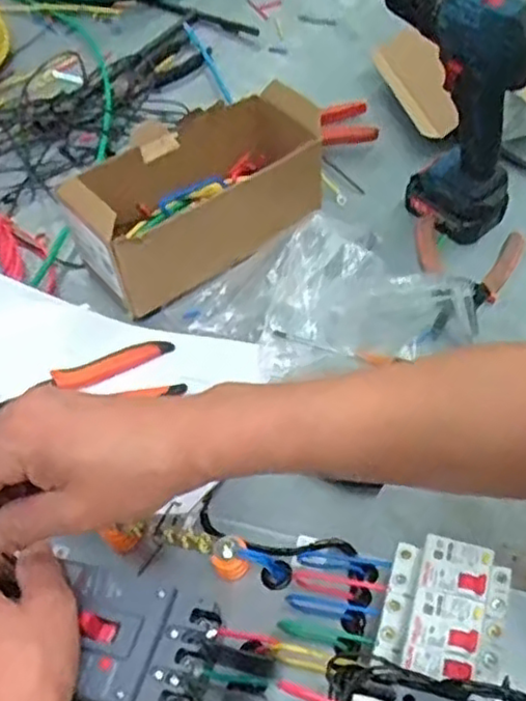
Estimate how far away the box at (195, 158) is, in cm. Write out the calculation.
Opposite edges: (73, 240), (320, 113)
Actual span: about 26.1 cm
Span in pixels = sqrt((320 - 73)^2 + (240 - 113)^2) = 278 px
Focal length: about 700 px
Depth = focal length * actual span / span in pixels = 700 * 26.1 / 278 = 65.7 cm
